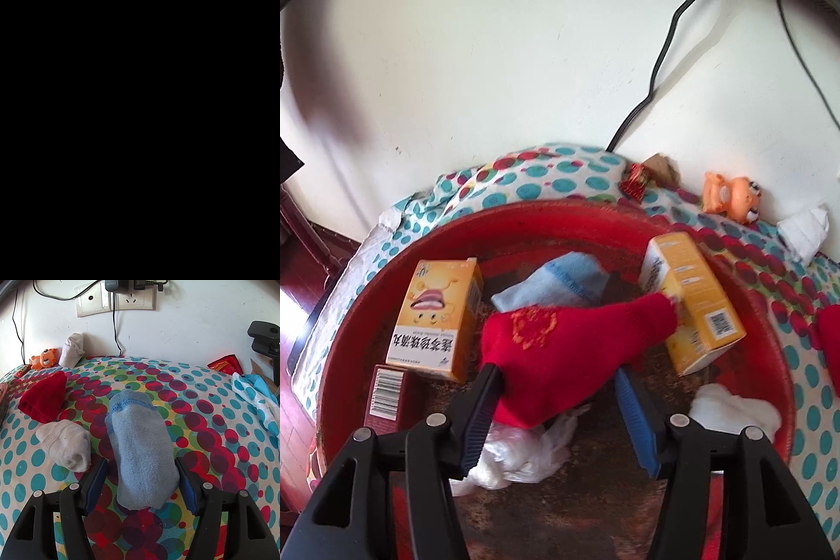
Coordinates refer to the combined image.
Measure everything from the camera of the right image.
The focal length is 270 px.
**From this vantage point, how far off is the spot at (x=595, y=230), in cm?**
22.5 cm.

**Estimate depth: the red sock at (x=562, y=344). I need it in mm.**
116 mm.

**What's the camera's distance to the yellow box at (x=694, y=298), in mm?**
143 mm.

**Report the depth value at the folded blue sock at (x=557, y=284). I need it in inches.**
5.9 in.

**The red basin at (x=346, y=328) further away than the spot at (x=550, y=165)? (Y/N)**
N.

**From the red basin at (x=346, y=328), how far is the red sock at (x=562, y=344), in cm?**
15.9 cm.

